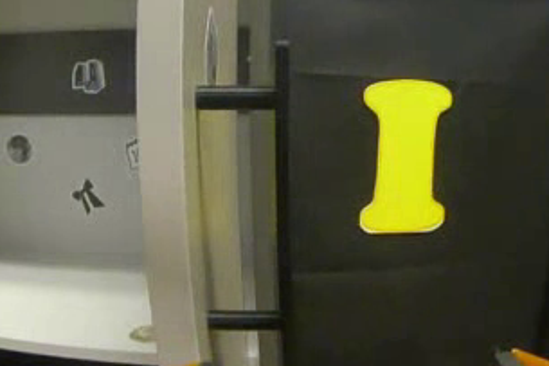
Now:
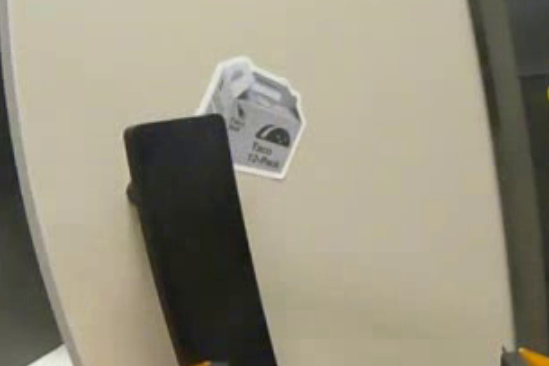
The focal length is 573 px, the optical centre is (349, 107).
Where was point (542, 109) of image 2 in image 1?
[354, 108]
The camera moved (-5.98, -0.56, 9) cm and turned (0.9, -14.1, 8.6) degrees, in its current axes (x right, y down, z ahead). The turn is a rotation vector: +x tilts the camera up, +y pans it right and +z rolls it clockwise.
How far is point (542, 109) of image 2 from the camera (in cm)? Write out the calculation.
Same point in image 1: (354, 108)
Lens distortion: too large to triangulate
Depth by eye: about 92.9 cm
